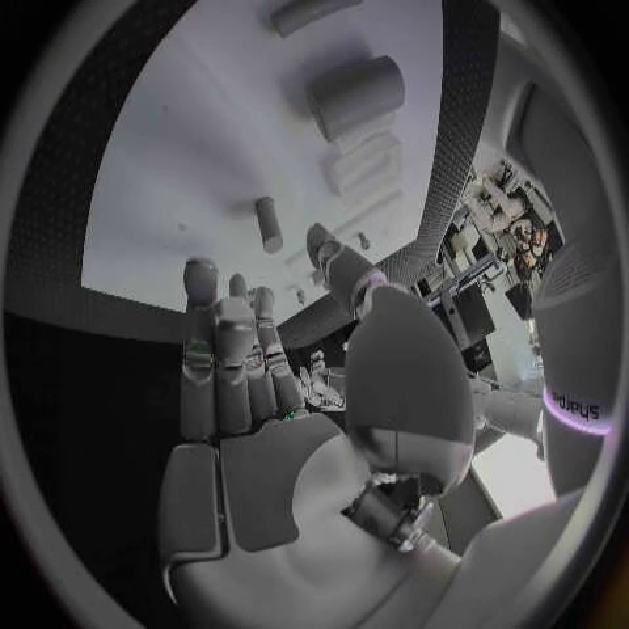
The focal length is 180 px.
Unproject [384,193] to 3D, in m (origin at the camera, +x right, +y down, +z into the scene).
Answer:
(0.092, -0.119, 0.187)

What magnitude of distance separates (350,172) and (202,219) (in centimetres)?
13.8

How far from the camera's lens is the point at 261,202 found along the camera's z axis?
0.443 ft

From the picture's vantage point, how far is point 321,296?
387 mm

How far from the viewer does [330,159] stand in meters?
0.135

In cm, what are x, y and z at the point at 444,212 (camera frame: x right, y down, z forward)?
(27.7, -16.6, 27.6)

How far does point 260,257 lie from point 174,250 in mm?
101

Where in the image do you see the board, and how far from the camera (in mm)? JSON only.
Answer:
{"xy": [182, 157], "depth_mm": 86}

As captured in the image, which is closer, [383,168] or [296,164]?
[296,164]

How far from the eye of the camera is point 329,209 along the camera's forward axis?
0.186 meters

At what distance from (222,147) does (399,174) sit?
7.30 inches

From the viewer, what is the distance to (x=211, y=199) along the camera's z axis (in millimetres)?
124

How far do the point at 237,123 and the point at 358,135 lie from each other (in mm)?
93

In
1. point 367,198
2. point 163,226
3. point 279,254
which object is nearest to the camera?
point 163,226

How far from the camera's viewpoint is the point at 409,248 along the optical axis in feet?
1.162

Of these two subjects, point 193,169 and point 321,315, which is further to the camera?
point 321,315

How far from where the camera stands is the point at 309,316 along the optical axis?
482 millimetres

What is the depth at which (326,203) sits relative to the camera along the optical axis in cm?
17.8

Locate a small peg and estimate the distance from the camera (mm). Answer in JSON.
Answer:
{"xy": [267, 223], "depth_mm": 124}
